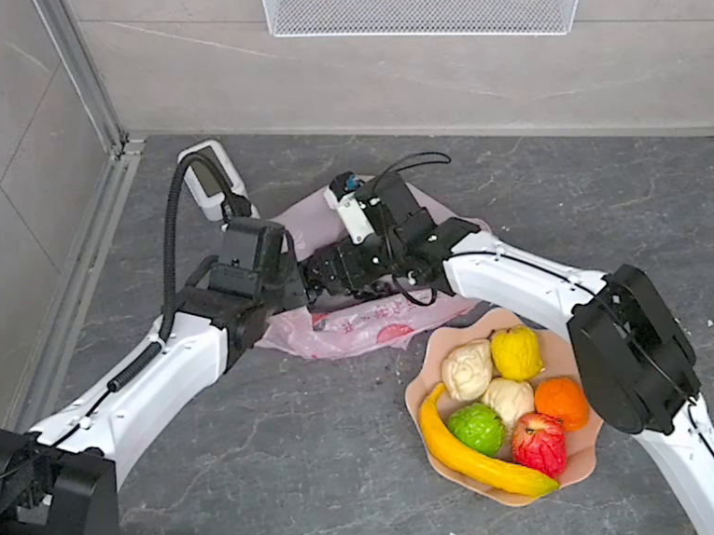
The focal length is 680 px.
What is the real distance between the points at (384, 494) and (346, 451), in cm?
7.1
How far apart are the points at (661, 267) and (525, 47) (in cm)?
41.3
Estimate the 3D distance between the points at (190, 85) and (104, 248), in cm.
31.2
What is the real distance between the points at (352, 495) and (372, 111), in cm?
65.6
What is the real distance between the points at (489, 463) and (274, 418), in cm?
29.6
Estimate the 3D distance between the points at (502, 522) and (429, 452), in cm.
12.6
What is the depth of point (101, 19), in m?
1.085
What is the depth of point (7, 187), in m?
0.946
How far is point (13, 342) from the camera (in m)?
0.967
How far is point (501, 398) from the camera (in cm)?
84.9
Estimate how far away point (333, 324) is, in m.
0.884
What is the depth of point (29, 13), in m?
1.023
